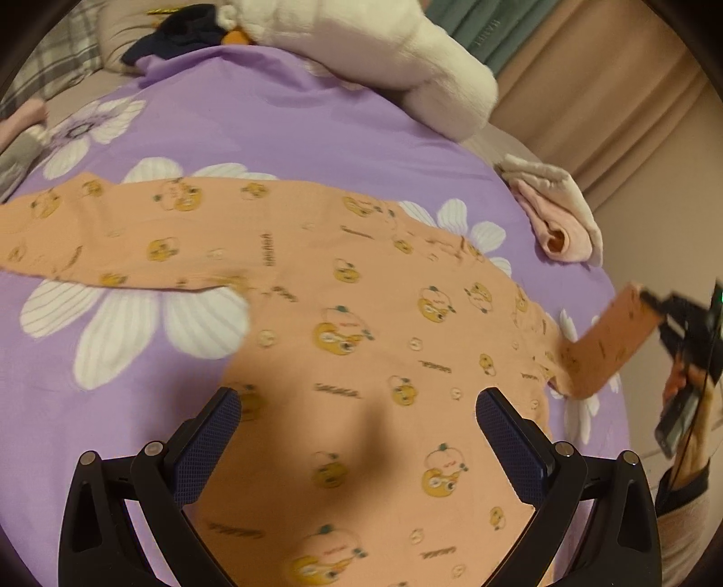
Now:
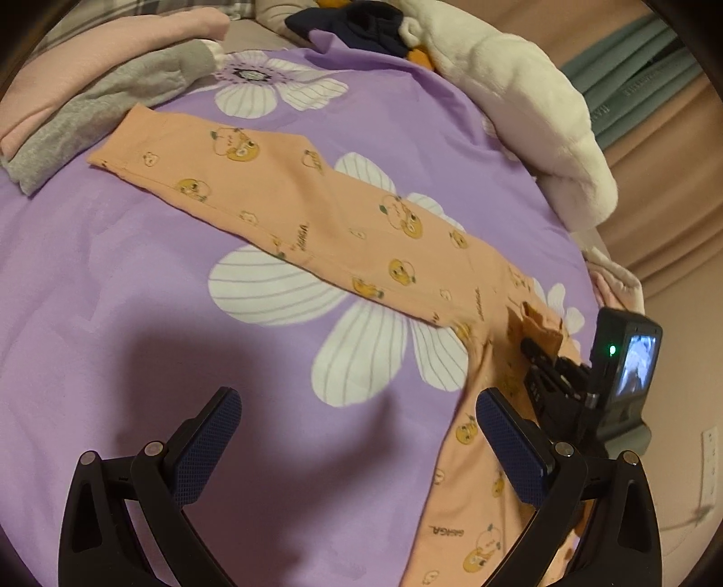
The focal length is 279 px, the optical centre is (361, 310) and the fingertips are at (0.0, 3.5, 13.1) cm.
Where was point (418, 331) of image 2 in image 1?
[173, 302]
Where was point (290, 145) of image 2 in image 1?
[78, 184]
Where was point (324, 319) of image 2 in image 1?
[84, 316]
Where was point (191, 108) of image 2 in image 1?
[26, 187]
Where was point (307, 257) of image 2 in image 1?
[71, 272]
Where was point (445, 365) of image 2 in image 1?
[210, 328]
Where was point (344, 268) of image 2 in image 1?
[96, 269]
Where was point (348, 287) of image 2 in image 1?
[99, 284]
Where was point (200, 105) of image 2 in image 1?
[32, 182]
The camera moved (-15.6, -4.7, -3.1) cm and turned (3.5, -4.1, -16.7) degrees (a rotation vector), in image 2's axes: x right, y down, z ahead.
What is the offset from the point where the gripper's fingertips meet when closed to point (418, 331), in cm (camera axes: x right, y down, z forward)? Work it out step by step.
In image 1: (173, 302)
Lens distortion: too large to triangulate
Depth ≈ 20.2 cm
Right of the camera = (x - centre x) * depth / focal length = (418 - 361) * 20.2 / 279 = 4.1 cm
Down from the camera = (y - centre y) * depth / focal length = (331 - 310) * 20.2 / 279 = 1.5 cm
From the fingertips = (right, down, depth) - fingertips = (4.1, 1.5, 20.2) - (0.0, 3.5, 13.1) = (4.1, -2.0, 7.1) cm
If I closed now, would that point be between the fingertips? no
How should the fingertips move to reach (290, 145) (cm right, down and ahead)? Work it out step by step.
In image 1: (78, 184)
Lens distortion: too large to triangulate
Depth ≈ 19.8 cm
Right of the camera ≈ -5.9 cm
Down from the camera ≈ -13.7 cm
From the fingertips = (right, down, depth) - fingertips = (-5.9, -13.7, 19.8) - (0.0, 3.5, 13.1) = (-5.9, -17.2, 6.7) cm
If I closed now, would that point be between the fingertips? no
